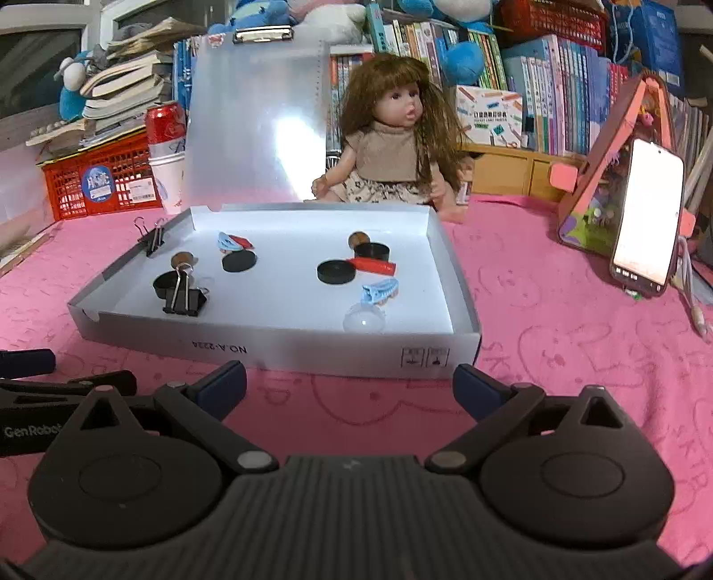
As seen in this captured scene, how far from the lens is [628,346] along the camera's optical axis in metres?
0.20

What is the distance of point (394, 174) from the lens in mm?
440

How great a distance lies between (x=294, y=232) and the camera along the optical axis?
0.37 metres

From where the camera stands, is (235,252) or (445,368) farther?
(235,252)

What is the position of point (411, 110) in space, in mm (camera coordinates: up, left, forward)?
(225, -75, 384)

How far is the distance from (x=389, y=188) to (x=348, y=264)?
0.670 feet

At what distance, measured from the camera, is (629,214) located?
0.845 ft

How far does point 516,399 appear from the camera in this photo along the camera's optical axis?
0.08 metres

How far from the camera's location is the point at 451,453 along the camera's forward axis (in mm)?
58

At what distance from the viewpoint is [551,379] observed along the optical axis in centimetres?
18.4

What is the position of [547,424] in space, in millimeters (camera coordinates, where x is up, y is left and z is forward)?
(-38, -53, 74)

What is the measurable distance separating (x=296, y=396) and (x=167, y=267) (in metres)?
0.22

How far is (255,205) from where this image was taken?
0.38 metres

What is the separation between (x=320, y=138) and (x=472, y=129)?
246mm

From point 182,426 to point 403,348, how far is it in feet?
0.43

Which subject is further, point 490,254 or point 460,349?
point 490,254

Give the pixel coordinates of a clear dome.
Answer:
(364, 319)

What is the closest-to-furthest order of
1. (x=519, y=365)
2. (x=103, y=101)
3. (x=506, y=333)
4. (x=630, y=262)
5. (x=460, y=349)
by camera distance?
(x=460, y=349), (x=519, y=365), (x=506, y=333), (x=630, y=262), (x=103, y=101)
